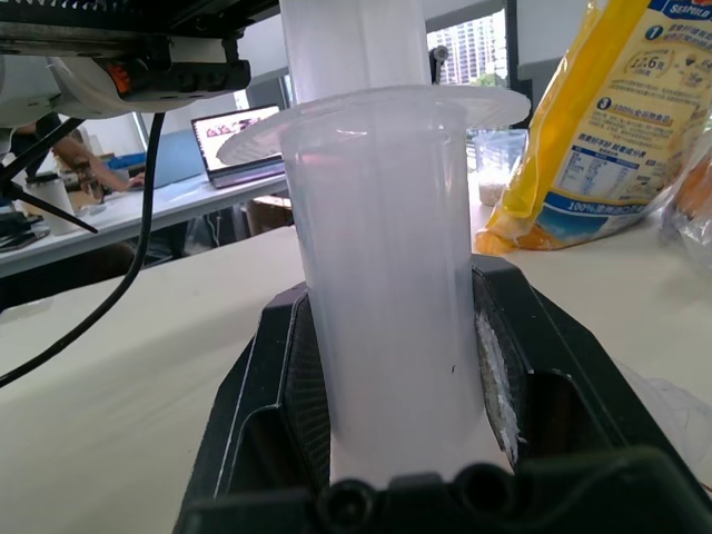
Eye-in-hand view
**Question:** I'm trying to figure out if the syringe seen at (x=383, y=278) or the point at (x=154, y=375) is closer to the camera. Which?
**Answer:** The syringe seen at (x=383, y=278).

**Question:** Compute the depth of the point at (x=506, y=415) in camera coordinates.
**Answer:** 2.7 in.

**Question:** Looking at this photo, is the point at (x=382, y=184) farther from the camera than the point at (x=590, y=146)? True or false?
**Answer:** False.

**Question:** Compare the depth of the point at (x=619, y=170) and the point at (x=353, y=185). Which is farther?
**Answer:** The point at (x=619, y=170).

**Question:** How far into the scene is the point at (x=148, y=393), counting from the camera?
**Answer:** 11.7 in.

